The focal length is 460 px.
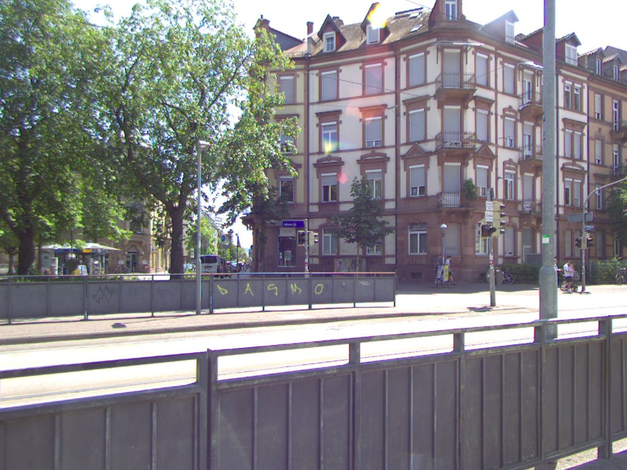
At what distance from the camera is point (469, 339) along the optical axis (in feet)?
27.7

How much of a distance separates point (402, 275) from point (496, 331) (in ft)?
71.7

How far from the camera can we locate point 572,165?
36.2 metres

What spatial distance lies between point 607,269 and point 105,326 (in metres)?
32.0

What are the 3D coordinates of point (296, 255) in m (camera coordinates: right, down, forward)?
(-1.24, 1.48, 34.32)

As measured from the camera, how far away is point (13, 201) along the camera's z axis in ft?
63.7

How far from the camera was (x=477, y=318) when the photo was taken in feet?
37.7

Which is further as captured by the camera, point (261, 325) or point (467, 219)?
point (467, 219)

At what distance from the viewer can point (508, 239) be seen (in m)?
32.8

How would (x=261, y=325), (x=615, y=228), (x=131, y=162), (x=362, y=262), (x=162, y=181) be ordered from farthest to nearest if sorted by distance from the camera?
(x=615, y=228) → (x=362, y=262) → (x=162, y=181) → (x=131, y=162) → (x=261, y=325)

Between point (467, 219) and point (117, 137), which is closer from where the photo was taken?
point (117, 137)

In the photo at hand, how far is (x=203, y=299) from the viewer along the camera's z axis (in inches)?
461

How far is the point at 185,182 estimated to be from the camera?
18465 millimetres

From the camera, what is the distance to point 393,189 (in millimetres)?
31997

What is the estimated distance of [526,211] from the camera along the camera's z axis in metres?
32.1

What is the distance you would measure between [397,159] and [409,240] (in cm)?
645

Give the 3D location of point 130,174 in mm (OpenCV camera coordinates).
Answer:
(-7824, -2487, 20007)

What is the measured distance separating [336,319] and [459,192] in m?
21.0

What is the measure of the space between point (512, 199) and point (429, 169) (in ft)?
23.2

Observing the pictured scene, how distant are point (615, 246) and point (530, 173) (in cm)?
1250

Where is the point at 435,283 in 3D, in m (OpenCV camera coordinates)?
(7.08, 2.71, 26.60)

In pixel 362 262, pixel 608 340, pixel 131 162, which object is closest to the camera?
pixel 608 340

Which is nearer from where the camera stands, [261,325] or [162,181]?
[261,325]
